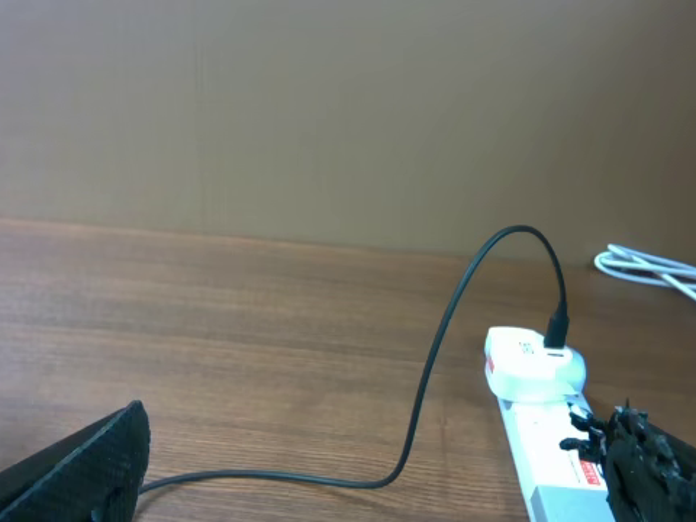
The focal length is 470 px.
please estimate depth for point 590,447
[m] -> Estimated at 0.302 m.
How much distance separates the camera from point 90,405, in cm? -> 35.0 cm from the camera.
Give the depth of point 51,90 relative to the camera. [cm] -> 58.1 cm or so.
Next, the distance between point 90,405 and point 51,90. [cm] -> Just about 42.0 cm.
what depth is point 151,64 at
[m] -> Its depth is about 0.558 m.
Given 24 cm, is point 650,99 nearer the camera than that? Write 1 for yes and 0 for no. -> 0
